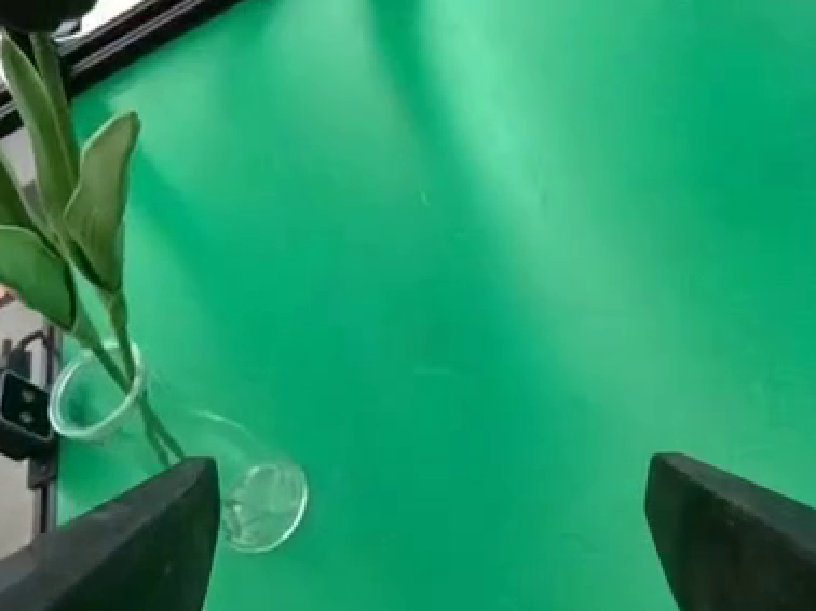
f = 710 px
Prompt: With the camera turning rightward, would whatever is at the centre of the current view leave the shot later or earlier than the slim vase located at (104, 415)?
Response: Later

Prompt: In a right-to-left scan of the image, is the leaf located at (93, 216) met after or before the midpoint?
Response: After

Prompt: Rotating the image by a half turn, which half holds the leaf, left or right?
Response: Right

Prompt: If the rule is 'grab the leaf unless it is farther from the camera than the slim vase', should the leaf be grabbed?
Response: Yes

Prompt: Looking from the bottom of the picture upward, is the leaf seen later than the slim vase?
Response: Yes

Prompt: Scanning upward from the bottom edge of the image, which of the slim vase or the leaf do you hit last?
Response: The leaf

